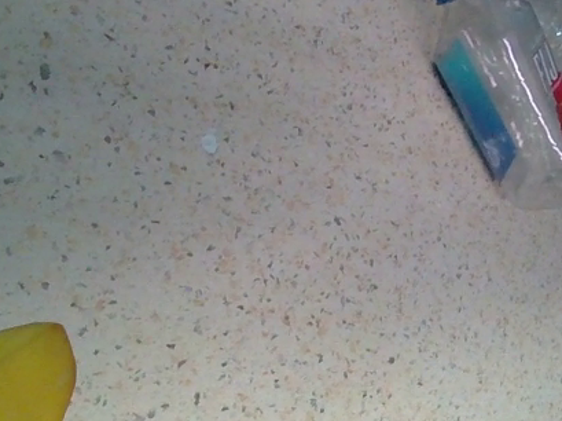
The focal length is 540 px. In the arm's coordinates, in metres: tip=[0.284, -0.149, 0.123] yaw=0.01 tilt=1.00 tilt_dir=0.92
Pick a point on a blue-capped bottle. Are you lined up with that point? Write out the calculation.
Blue-capped bottle: pixel (507, 105)
Where the gripper would land if it went straight down: (100, 327)
Offset right in the image: about 0.199 m
Offset up in the image: about 0.116 m
Image right, in the arm's axes = (cos(yaw), sin(yaw)) = (cos(0.01), sin(0.01)) = (1.000, 0.010)
Image up, in the arm's axes = (-sin(yaw), cos(yaw)) = (-0.010, 1.000)
Move = offset right * image right + offset up * image up = 0.199 * (1.000, 0.010) + 0.116 * (-0.010, 1.000) = (0.198, 0.118) m
Goal = tip + move = (0.284, -0.149) + (0.198, 0.118) = (0.482, -0.031) m
Distance to move = sqrt(0.198^2 + 0.118^2) = 0.230 m
Lined up (within 0.02 m)? 0.230 >= 0.02, so no
